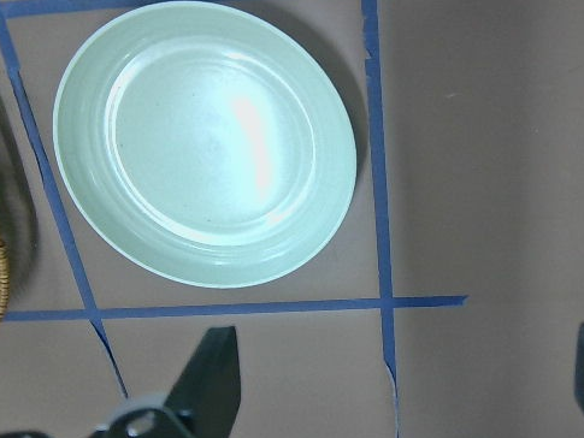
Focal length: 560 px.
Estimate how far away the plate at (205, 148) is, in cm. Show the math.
Real size ~ 19.4 cm
Opposite edges: (73, 57), (334, 231)
Size in pixels = sqrt((334 - 73)**2 + (231 - 57)**2) = 314 px
Depth = focal length * real size / size in pixels = 560 * 19.4 / 314 = 34.6 cm
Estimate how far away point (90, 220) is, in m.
0.38
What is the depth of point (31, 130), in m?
0.39
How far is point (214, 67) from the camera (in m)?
0.36
